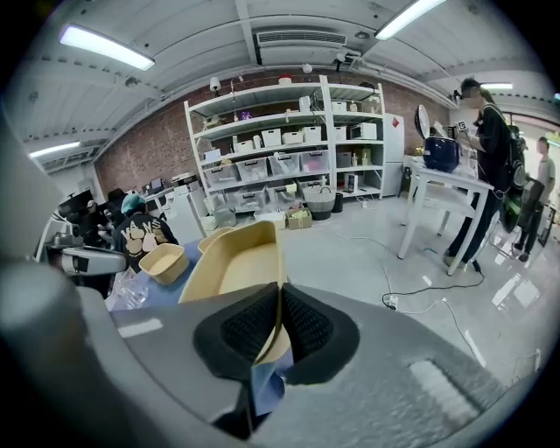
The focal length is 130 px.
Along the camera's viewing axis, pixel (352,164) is 1.9 m out.
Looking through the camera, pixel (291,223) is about 1.6 m away.
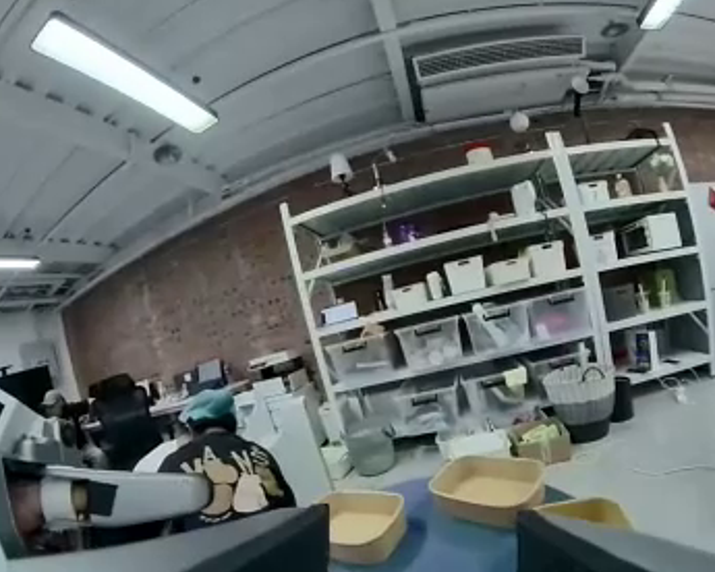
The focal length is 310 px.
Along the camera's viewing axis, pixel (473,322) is 1.9 m out.
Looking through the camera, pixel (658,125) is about 2.1 m away.
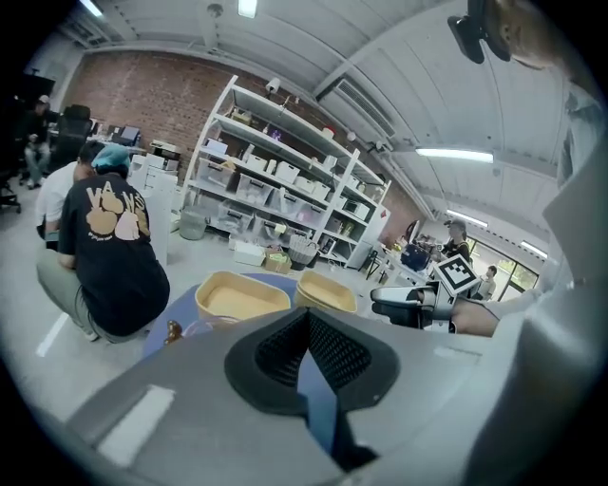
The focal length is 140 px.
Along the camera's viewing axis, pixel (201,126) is 1.5 m out.
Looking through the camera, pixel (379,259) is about 3.0 m away.
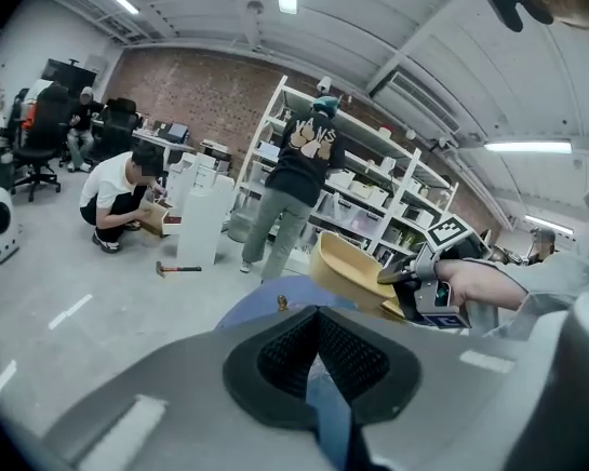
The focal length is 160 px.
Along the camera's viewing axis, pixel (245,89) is 2.0 m out.
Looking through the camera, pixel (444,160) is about 2.1 m away.
